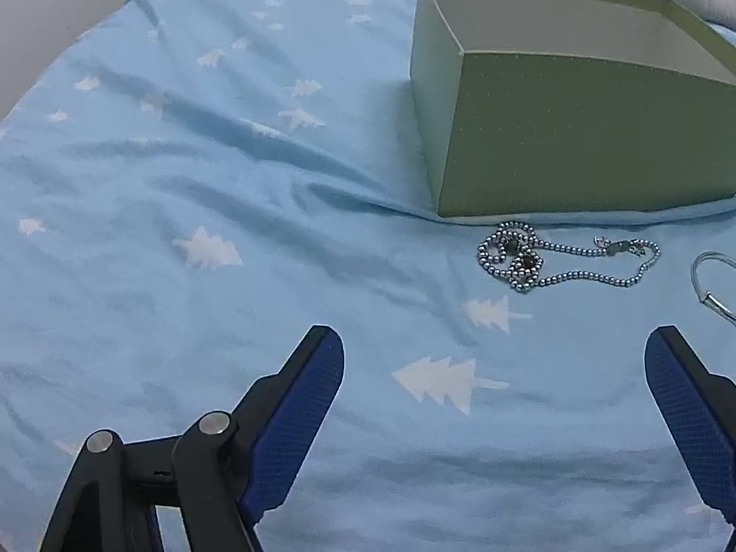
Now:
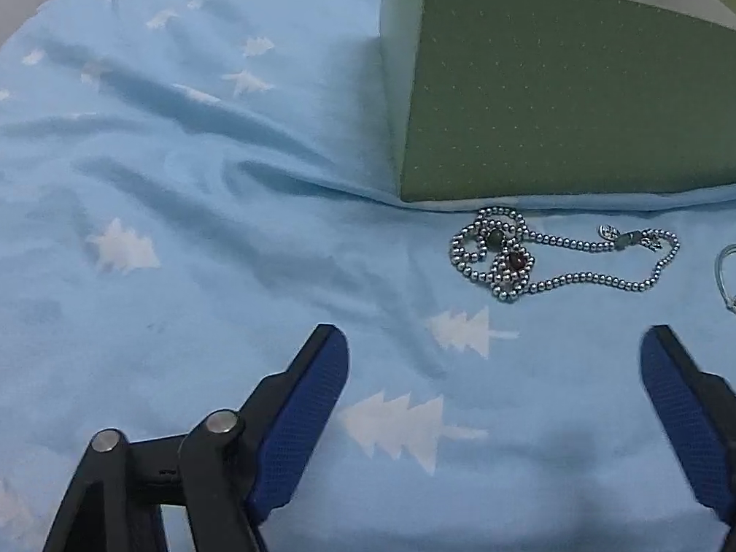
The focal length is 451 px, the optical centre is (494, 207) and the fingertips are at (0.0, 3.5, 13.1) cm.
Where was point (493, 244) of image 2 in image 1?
[511, 249]
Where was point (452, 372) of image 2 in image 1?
[482, 341]
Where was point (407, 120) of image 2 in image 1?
[445, 157]
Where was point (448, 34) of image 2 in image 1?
[478, 91]
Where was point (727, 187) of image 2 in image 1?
[704, 204]
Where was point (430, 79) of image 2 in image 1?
[463, 124]
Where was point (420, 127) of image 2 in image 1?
[454, 161]
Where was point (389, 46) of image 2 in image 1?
[421, 90]
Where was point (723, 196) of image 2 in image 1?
[701, 212]
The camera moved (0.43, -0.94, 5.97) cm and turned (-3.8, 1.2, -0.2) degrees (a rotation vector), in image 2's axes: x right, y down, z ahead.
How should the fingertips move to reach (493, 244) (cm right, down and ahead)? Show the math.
Same point in image 1: (511, 249)
Lens distortion: small
Corrected for the turn = (511, 249) rotated by (3.8, -1.2, 0.2) degrees = (501, 219)
Parallax in y = 219 − 244 = -25 px
Pixels from centre = 219 − 207 = 12 px
Depth = (focal length × move down − pixels from centre × move ahead) / parallax = (451 × (-0.94) − 12 × 5.97) / (-25) = (-423.94 − 71.64) / (-25) = -495.58 / (-25) = 19.8 cm
Right of the camera = (x − centre x) × depth / focal length = (493 − 494) × 19.8 / 451 = 0.0 cm
Down from the camera = (y − centre y) × depth / focal length = (244 − 207) × 19.8 / 451 = 1.6 cm
Offset = (right, down, depth) − fingertips = (0.0, 1.6, 19.8) − (0.0, 3.5, 13.1) = (0.0, -1.9, 6.7) cm
Is that point where the fingertips would close? no
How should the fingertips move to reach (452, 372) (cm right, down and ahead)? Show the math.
Same point in image 1: (482, 341)
Lens distortion: small
Corrected for the turn = (482, 341) rotated by (3.8, -1.2, 0.2) degrees = (472, 309)
Parallax in y = 309 − 372 = -63 px
Pixels from centre = 309 − 207 = 102 px
Depth = (focal length × move down − pixels from centre × move ahead) / parallax = (451 × (-0.94) − 102 × 5.97) / (-63) = (-423.94 − 608.94) / (-63) = -1032.88 / (-63) = 16.4 cm
Right of the camera ≈ -1.6 cm
Down from the camera ≈ 6.3 cm
Offset = (right, down, depth) − fingertips = (-1.6, 6.3, 16.4) − (0.0, 3.5, 13.1) = (-1.6, 2.8, 3.3) cm
Is that point where the fingertips would close? no
